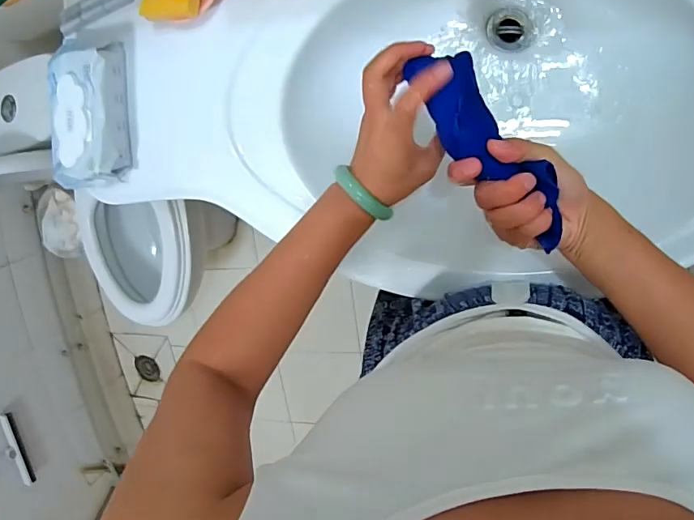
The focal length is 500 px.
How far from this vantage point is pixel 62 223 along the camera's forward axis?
148.1 cm

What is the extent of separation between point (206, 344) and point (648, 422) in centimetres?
33.0

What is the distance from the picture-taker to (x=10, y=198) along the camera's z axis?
1.447 metres

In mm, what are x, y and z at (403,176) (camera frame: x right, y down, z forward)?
(48, -71, 417)

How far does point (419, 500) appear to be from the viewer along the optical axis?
0.662ft

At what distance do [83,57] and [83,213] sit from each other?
0.899 meters

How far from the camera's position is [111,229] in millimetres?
1328

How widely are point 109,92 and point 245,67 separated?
0.178 metres

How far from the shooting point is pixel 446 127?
0.368 metres

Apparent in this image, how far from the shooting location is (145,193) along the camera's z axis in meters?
0.636

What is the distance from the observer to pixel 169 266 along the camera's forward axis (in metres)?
1.226

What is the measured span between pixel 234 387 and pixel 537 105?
0.499m

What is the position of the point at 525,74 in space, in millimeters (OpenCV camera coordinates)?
(233, -244, 594)

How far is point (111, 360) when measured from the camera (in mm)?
1867

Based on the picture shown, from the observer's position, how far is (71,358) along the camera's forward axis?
65.70 inches

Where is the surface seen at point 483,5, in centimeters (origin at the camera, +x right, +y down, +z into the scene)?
(17.8, -33.8, 58.5)
